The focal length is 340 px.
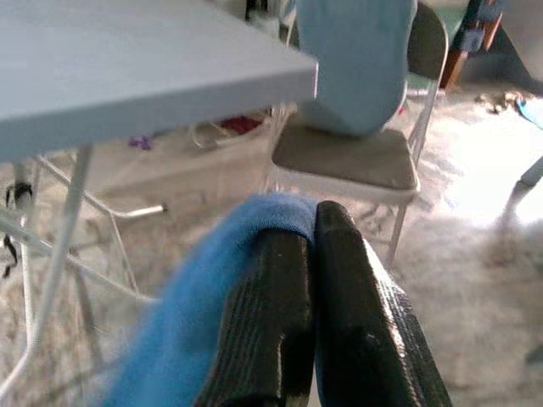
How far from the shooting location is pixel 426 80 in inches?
34.65

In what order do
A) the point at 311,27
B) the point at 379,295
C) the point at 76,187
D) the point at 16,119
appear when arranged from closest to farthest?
the point at 379,295
the point at 16,119
the point at 76,187
the point at 311,27

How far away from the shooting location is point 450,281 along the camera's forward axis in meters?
1.08

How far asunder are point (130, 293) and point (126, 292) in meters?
0.01

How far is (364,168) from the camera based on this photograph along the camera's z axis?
0.82 meters

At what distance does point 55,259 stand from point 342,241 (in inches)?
25.37

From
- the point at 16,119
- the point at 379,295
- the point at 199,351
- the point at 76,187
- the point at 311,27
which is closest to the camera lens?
the point at 379,295

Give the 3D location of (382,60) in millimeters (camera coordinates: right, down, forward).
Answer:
(271, -339, 831)

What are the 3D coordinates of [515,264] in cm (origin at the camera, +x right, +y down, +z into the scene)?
(83.5, 22.0, 116.8)

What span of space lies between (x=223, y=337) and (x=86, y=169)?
55.2 cm

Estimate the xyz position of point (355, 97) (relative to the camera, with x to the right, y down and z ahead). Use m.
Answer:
(0.215, -0.261, 0.874)

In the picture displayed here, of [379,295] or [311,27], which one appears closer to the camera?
[379,295]

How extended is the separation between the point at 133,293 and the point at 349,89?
75.9 cm

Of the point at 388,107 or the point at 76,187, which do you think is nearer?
the point at 76,187

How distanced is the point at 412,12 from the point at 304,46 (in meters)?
0.27

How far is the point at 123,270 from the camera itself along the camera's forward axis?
1002 millimetres

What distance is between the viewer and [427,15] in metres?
0.86

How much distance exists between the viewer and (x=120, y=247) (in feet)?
3.47

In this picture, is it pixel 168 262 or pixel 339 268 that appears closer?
pixel 339 268

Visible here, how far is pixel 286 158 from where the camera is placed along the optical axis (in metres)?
0.83

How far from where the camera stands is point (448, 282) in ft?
3.54

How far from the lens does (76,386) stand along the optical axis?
2.532 feet

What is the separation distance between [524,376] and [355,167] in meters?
0.68
